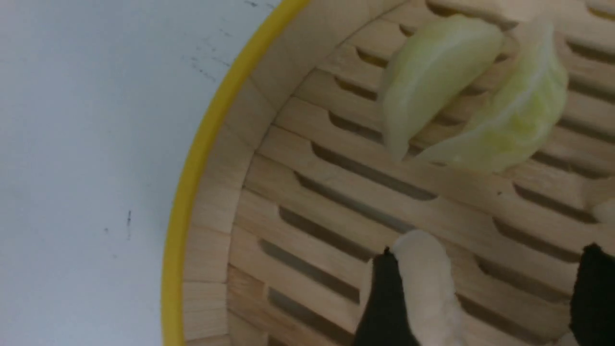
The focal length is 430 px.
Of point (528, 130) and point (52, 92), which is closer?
point (528, 130)

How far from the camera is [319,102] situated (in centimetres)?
17.5

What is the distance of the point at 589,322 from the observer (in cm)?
11.2

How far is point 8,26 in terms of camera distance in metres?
0.226

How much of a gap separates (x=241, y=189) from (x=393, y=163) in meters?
0.061

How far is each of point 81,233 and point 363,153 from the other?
12.1 centimetres

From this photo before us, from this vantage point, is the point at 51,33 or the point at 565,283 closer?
the point at 565,283

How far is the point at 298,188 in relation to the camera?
0.169m

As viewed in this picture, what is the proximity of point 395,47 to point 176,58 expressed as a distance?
0.314ft

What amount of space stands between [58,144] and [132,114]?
3.8cm

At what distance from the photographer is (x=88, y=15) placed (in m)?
0.214

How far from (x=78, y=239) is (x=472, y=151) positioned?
6.32 inches

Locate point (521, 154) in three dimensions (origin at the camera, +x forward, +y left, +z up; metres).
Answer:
(0.152, -0.074, 0.008)

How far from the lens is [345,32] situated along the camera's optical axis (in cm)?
17.8

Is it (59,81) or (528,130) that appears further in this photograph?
(59,81)

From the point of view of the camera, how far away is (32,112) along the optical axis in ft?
0.681

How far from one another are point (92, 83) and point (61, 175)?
0.044 m

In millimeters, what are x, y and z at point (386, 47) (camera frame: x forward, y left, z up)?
(174, -31, 52)

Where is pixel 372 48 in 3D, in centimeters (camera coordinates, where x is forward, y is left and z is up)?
(17.5, -2.6, 5.2)

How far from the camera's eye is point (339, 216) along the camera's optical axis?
16.3 centimetres

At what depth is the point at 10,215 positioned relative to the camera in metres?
0.194
